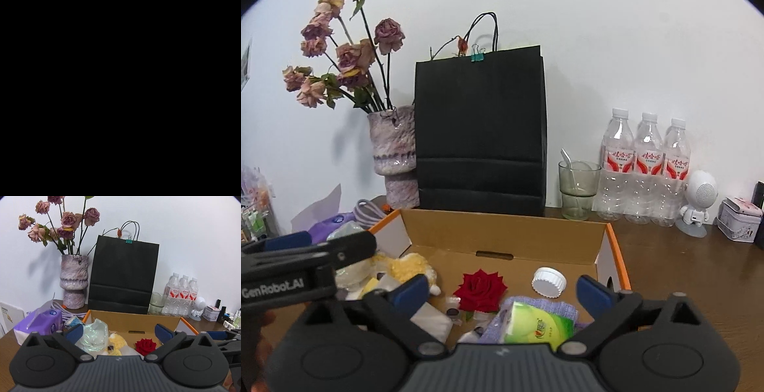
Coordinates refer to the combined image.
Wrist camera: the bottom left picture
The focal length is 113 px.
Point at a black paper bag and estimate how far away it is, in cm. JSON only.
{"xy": [123, 277], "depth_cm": 43.9}
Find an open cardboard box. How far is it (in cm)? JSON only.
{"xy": [135, 318], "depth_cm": 36.1}
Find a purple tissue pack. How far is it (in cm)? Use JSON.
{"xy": [40, 322], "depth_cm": 22.2}
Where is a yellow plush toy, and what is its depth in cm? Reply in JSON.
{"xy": [117, 340], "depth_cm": 25.2}
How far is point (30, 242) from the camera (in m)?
0.485
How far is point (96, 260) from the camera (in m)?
0.416
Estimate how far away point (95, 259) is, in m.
0.414
